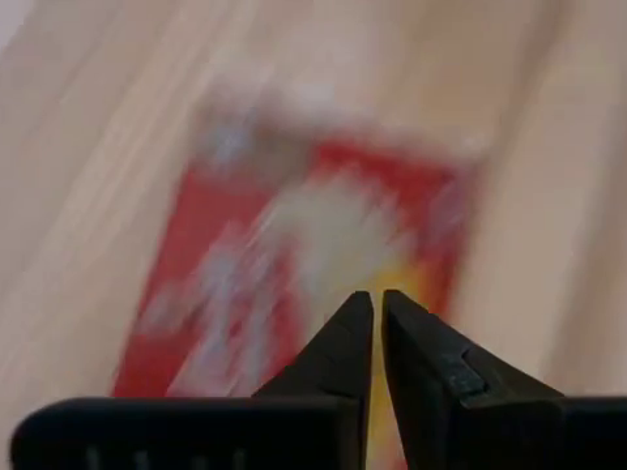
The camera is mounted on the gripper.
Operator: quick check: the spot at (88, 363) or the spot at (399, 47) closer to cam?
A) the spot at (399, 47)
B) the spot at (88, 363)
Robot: B
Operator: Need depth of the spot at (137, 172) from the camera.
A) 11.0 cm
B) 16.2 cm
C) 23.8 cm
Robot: B
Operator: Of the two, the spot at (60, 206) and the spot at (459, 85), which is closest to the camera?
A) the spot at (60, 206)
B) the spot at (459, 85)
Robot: A
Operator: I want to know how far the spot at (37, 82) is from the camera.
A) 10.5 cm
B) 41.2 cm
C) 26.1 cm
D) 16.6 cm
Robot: D
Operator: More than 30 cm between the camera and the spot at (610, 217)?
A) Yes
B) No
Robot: B
